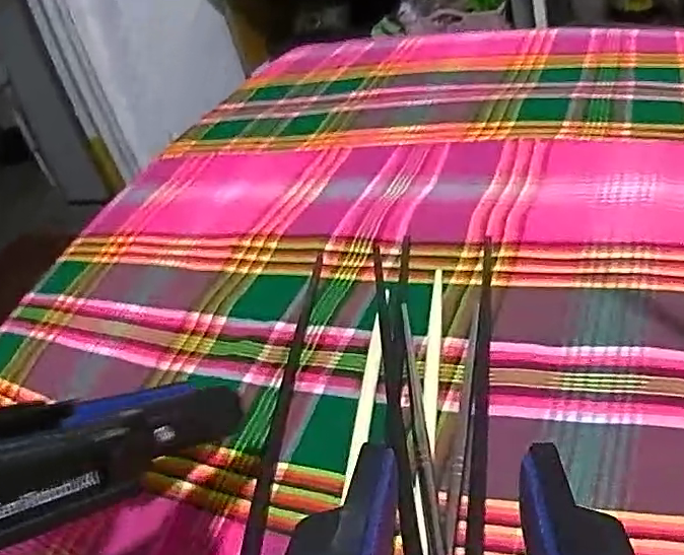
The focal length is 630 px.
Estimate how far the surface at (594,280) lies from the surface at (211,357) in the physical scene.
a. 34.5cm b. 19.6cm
b
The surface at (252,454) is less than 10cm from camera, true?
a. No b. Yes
a
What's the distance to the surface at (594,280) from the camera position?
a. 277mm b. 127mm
a
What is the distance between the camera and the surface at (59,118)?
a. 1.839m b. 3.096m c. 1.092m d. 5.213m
a
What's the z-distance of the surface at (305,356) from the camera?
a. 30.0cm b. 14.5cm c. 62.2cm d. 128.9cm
a
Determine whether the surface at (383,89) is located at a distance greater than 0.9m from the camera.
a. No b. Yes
a
